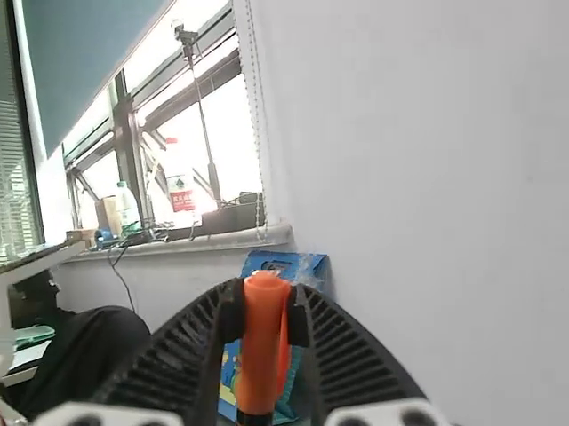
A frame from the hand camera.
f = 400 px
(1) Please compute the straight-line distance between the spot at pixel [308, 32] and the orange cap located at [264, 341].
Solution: The 3D distance between the spot at pixel [308, 32] and the orange cap located at [264, 341] comes to 60.3 cm.
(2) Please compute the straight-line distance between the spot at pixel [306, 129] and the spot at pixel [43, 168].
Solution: The 3D distance between the spot at pixel [306, 129] and the spot at pixel [43, 168] comes to 228.2 cm.
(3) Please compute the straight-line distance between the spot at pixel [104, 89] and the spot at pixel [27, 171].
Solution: The 3D distance between the spot at pixel [104, 89] and the spot at pixel [27, 171] comes to 127.7 cm.
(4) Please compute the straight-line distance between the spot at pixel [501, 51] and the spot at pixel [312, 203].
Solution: The 3D distance between the spot at pixel [501, 51] and the spot at pixel [312, 203] comes to 32.9 cm.
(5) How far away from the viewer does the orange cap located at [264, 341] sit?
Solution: The depth of the orange cap located at [264, 341] is 13.0 cm.
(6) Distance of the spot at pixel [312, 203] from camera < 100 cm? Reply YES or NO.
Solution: YES
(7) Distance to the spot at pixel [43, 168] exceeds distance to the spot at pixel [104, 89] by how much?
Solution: Subtracting the depth of the spot at pixel [104, 89] from that of the spot at pixel [43, 168] gives 79.0 cm.
